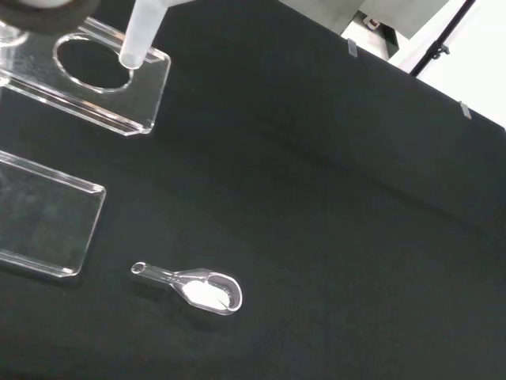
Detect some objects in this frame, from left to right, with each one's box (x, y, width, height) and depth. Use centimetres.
- clear plastic tray: [0, 151, 106, 127], 42.5 cm
- clear acrylic stand: [0, 18, 171, 117], 50.5 cm
- clear glass scoop: [131, 262, 112, 53], 44.9 cm
- white powder: [182, 281, 48, 29], 44.8 cm

